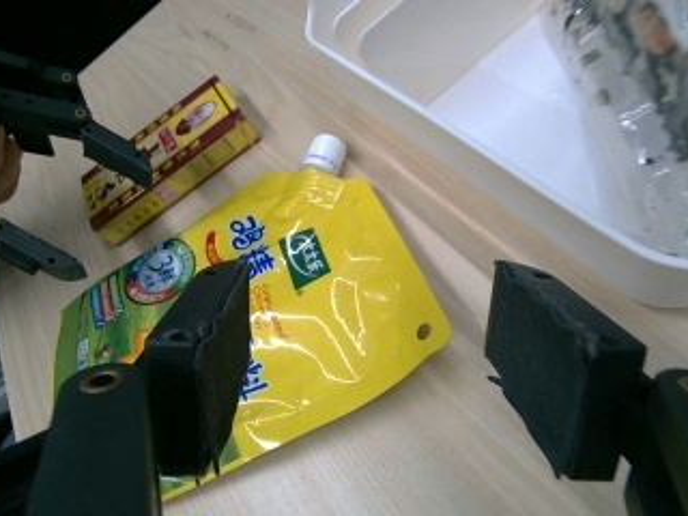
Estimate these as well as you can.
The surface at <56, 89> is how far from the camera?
23.1 cm.
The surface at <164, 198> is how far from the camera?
29.4 cm.
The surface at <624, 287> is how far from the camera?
16.9 cm.
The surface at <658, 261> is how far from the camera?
13.2 cm.
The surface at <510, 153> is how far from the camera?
22.7 cm.
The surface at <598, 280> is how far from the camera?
18.5 cm.
